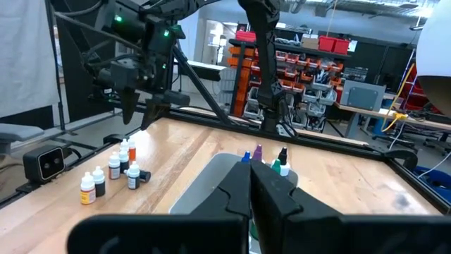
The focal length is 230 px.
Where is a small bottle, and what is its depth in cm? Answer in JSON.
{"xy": [113, 162], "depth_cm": 39.5}
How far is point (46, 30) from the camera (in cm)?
227.5
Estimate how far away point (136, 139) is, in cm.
58.0
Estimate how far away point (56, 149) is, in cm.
37.3
